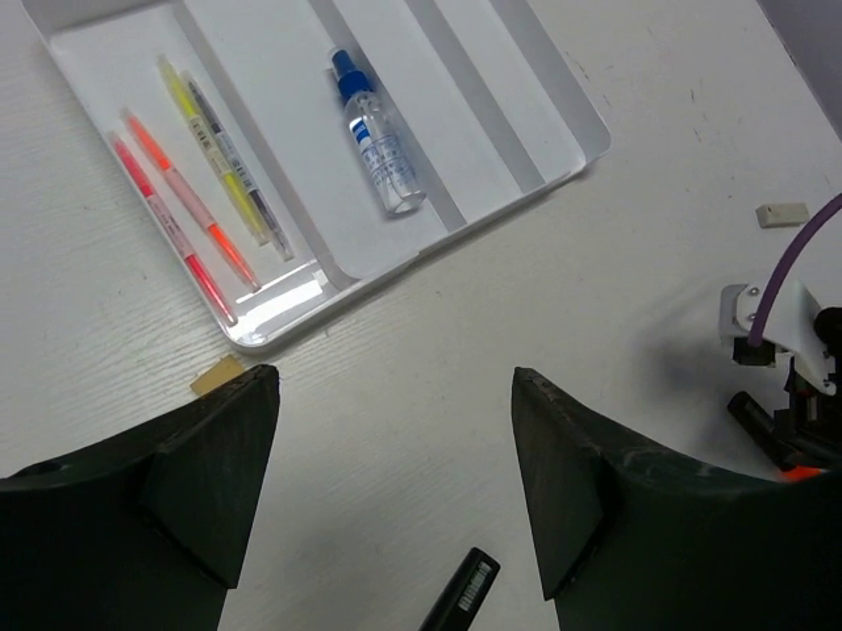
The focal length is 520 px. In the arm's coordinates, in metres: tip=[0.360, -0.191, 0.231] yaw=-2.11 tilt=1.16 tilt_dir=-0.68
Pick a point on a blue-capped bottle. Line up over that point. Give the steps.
Blue-capped bottle: pixel (378, 136)
Spot straight below the gripper: (309, 422)
Gap right in the image: about 0.035 m
Gap up in the image: about 0.203 m
Image right, in the arm's axes = (cos(yaw), sin(yaw)) = (cos(-2.11), sin(-2.11)) = (-0.513, -0.858)
Image up, in the arm's axes = (-sin(yaw), cos(yaw)) = (0.858, -0.513)
Move = gap right * image right + gap up * image up = 0.035 * (-0.513, -0.858) + 0.203 * (0.858, -0.513) = (0.156, -0.134) m
New position = tip + move = (0.360, -0.191) + (0.156, -0.134) = (0.516, -0.325) m
Length of the move = sqrt(0.156^2 + (-0.134)^2) = 0.206 m
Already lined up (within 0.02 m)? 0.206 >= 0.02, so no
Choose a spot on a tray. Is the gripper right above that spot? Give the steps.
Tray: pixel (579, 126)
Spot straight below the gripper: (309, 422)
Gap right in the image: about 0.217 m
Gap up in the image: about 0.256 m
Image right, in the arm's axes = (cos(yaw), sin(yaw)) = (cos(-2.11), sin(-2.11)) = (-0.513, -0.858)
Image up, in the arm's axes = (-sin(yaw), cos(yaw)) = (0.858, -0.513)
Move = gap right * image right + gap up * image up = 0.217 * (-0.513, -0.858) + 0.256 * (0.858, -0.513) = (0.108, -0.318) m
New position = tip + move = (0.360, -0.191) + (0.108, -0.318) = (0.468, -0.509) m
Length of the move = sqrt(0.108^2 + (-0.318)^2) = 0.336 m
Lined up (within 0.02 m)? 0.336 >= 0.02, so no
